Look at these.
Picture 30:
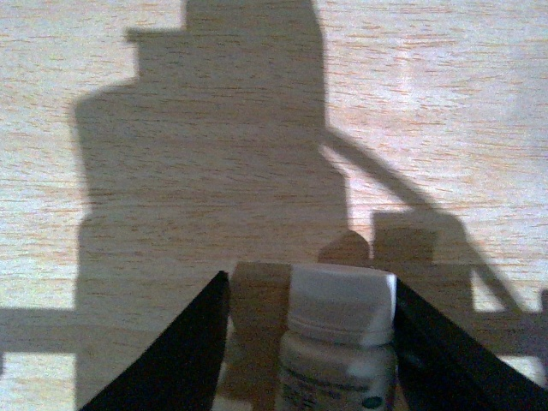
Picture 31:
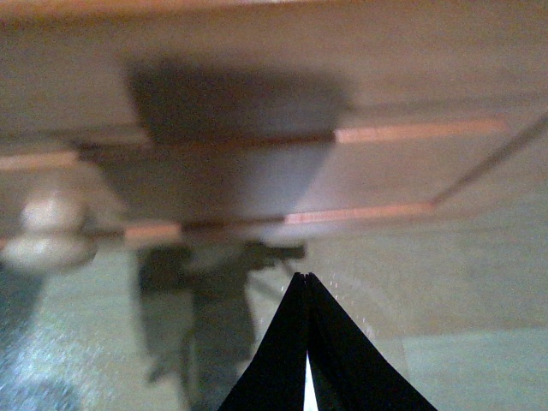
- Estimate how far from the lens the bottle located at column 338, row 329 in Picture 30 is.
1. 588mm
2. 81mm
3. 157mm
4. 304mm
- 2
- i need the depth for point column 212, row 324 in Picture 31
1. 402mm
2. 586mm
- 1
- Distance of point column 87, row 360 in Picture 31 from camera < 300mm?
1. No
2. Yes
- 1
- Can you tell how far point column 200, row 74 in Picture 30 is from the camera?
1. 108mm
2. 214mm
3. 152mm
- 1
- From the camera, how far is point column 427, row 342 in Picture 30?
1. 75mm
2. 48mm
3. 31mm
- 1
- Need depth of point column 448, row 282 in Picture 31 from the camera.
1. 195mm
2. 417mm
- 2
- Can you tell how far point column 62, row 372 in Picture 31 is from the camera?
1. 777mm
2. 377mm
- 2
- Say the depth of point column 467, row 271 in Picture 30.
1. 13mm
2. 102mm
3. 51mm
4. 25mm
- 2
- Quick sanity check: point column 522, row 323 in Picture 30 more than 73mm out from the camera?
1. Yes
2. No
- 1
